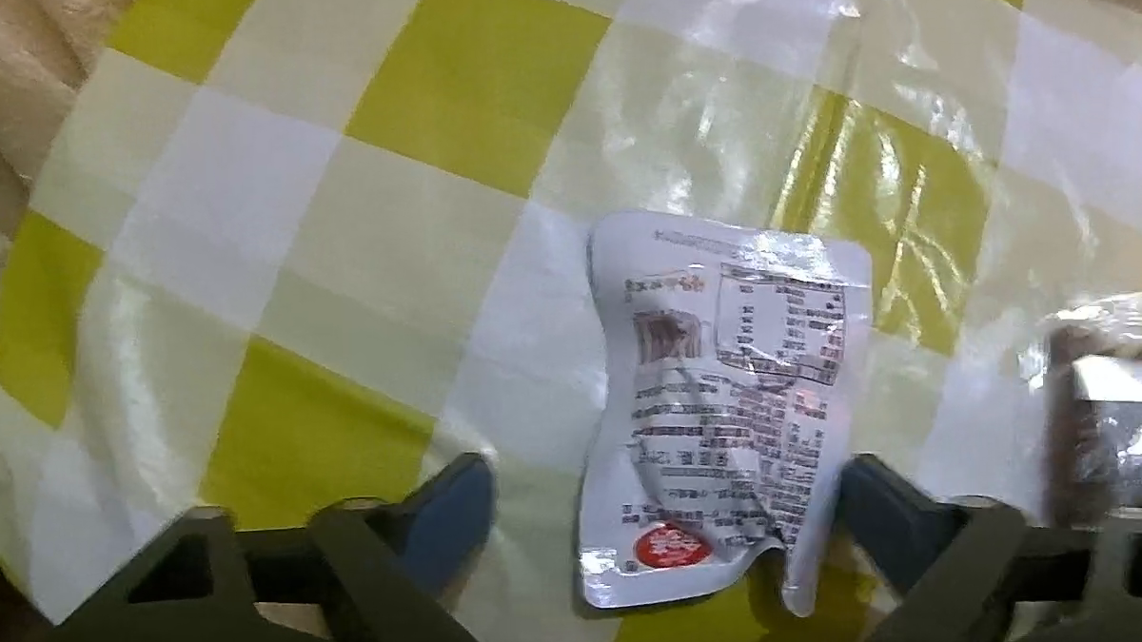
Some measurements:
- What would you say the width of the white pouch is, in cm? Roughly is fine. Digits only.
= 6
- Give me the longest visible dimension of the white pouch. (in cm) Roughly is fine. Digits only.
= 8
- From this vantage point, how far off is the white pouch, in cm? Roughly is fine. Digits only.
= 15
